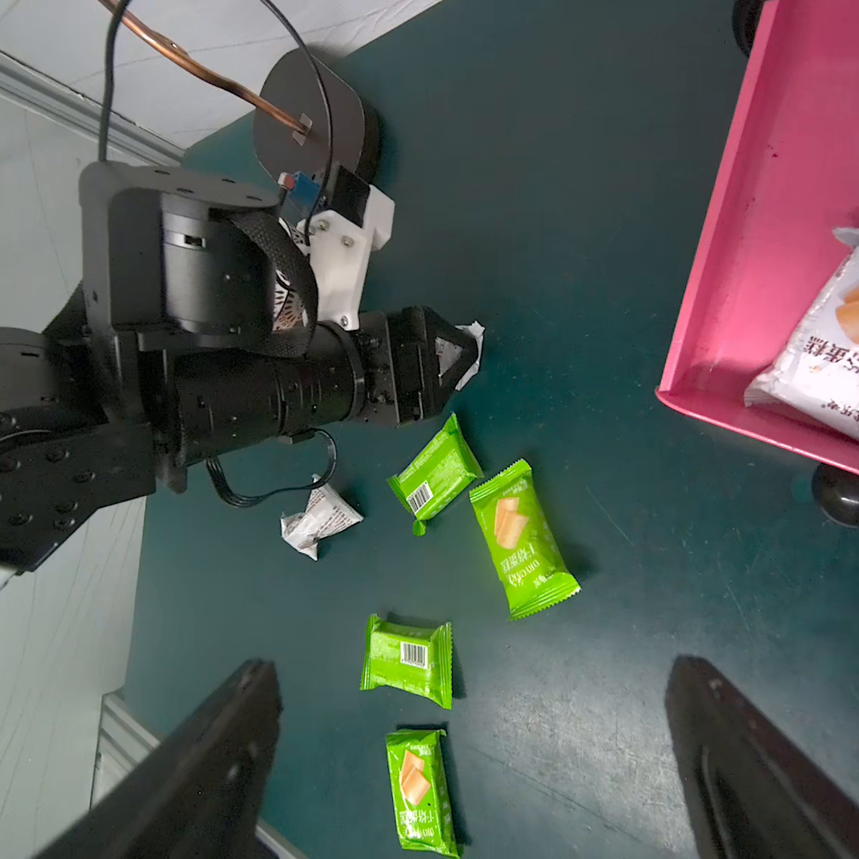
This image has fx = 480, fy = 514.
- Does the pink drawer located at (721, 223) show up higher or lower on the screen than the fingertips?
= higher
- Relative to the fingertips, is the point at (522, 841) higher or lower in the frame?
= lower
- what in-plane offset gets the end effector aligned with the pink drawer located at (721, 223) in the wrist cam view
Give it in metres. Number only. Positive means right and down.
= 0.115, -0.065
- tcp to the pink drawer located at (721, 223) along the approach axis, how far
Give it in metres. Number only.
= 0.168
